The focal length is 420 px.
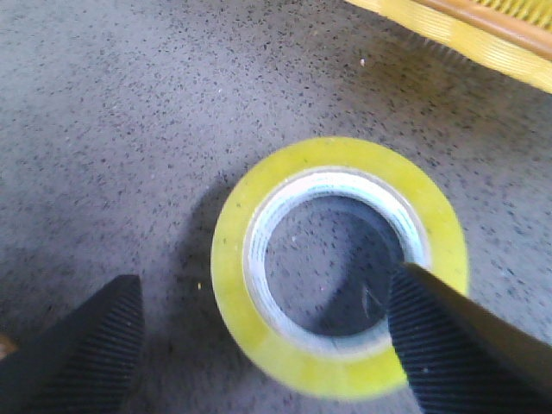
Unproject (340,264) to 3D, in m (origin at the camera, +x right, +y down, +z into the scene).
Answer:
(0.036, 0.043, 0.237)

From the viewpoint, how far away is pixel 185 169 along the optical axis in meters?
0.266

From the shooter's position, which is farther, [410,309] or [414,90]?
[414,90]

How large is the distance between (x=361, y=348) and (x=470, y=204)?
104 millimetres

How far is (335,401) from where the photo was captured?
222mm

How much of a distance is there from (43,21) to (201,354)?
10.24 inches

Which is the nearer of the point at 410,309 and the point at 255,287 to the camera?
the point at 410,309

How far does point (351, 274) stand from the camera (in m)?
0.235

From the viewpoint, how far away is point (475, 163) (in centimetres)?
23.8

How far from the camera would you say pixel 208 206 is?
0.258 metres

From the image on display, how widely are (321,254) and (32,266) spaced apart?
17.6 centimetres

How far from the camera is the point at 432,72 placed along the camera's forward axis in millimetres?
255

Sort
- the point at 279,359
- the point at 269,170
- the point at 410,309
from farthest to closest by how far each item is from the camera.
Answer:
the point at 269,170, the point at 279,359, the point at 410,309

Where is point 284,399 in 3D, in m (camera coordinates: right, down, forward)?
(0.004, 0.112, 0.224)

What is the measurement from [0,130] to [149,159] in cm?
11.3

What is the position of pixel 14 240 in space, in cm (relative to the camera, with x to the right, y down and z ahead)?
(-16.5, 3.3, 26.8)

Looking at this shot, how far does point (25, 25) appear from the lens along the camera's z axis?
0.312 meters

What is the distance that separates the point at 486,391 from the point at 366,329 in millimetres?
163

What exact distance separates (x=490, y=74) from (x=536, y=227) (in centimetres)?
9.1

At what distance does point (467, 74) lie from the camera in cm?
25.1

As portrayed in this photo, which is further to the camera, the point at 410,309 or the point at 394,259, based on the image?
the point at 394,259

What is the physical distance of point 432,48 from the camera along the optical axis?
0.258m

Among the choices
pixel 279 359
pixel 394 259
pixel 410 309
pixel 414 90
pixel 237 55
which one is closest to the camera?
pixel 410 309
